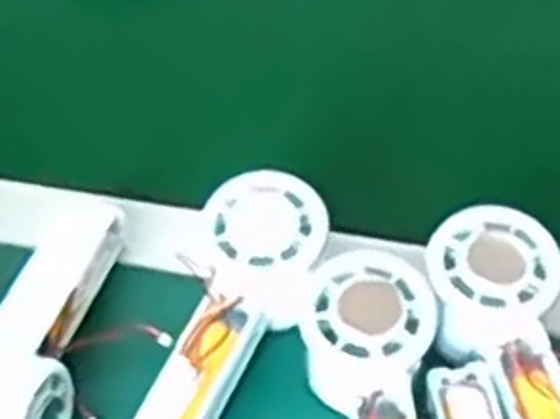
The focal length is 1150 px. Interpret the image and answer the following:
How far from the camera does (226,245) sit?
20.65 inches

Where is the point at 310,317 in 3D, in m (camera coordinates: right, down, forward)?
(0.013, 0.047, 0.502)

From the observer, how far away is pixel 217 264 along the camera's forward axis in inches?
20.59

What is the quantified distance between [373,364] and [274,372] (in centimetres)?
7.0

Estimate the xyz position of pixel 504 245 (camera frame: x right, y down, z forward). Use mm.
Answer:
(100, 16, 516)

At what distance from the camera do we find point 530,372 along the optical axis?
501 millimetres

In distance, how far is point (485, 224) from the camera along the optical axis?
52.2 centimetres

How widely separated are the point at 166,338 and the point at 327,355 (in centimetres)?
9.4

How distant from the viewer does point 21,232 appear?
603 millimetres

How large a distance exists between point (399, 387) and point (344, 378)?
24mm

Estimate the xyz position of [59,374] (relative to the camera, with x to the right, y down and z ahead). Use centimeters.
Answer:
(-9.6, 7.2, 50.6)

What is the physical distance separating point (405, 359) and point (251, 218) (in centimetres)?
9.6

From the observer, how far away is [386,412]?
50.2cm

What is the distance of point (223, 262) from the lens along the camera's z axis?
521mm

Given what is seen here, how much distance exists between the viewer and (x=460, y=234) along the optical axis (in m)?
0.520

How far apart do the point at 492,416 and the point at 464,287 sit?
5.6cm

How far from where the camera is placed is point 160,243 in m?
0.598

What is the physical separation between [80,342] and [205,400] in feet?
0.253
